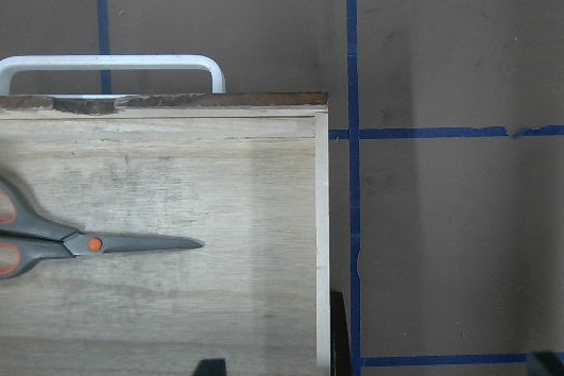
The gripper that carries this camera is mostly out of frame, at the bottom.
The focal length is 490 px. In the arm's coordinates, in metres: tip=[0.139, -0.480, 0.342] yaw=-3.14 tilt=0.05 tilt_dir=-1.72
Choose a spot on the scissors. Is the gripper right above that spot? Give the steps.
Scissors: pixel (29, 238)
Where the gripper would land: (347, 226)
Offset right in the picture ≈ -0.249 m
Offset up in the picture ≈ 0.011 m, ignoring height (the point only appears below the landing spot because of the viewpoint)
Picture right, in the arm's axes = (cos(yaw), sin(yaw)) = (cos(-3.14), sin(-3.14)) = (-1.000, -0.002)
Picture up, in the arm's axes = (-sin(yaw), cos(yaw)) = (0.002, -1.000)
Move = offset right × picture right + offset up × picture up = -0.249 × (-1.000, -0.002) + 0.011 × (0.002, -1.000) = (0.249, -0.011) m
Target = tip + move = (0.139, -0.480) + (0.249, -0.011) = (0.388, -0.491) m
Distance to move = √(0.249² + (-0.011)²) = 0.249 m
Lined up (within 0.02 m)? 0.249 ≥ 0.02, so no
